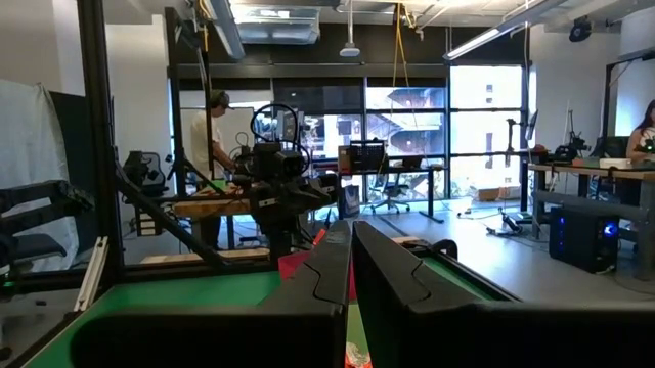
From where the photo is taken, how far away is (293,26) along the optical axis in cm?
424.3

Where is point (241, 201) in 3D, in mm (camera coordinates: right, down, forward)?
(-407, 89, 1578)

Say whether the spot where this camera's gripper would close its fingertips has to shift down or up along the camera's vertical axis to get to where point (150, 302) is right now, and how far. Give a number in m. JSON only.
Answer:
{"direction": "down", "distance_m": 0.199}

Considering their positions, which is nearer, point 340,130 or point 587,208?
point 587,208

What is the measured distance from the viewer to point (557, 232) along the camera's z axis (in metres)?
3.00

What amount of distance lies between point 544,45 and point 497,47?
54.6cm

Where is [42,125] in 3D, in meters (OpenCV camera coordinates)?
(-2.174, -0.442, 2.519)

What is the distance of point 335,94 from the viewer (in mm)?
4519

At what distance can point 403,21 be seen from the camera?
14.650ft

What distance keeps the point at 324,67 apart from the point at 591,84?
11.074 feet

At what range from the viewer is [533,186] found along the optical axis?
3.57 meters

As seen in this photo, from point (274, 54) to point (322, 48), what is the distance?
65.3 centimetres

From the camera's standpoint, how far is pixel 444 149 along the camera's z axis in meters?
4.61

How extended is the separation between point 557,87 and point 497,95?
678mm

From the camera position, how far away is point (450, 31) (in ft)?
14.78

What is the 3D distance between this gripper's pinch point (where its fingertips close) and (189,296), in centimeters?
61.5

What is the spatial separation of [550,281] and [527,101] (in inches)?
107.94

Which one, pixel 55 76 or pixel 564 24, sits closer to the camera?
pixel 55 76

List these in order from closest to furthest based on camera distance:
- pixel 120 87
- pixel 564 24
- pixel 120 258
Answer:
pixel 120 258
pixel 120 87
pixel 564 24

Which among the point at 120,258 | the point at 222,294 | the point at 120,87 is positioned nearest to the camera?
the point at 222,294

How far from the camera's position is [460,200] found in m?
4.58

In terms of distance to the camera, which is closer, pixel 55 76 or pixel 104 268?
pixel 104 268

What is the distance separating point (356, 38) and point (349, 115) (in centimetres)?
103.4

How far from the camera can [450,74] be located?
4.53m

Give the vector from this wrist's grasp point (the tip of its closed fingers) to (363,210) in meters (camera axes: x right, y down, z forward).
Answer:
(0.475, 0.339, 4.306)

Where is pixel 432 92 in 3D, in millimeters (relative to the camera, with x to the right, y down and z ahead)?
(1445, -1243, 4566)

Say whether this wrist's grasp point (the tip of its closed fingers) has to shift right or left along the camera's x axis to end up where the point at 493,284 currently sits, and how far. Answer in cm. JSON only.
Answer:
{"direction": "right", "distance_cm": 30.0}
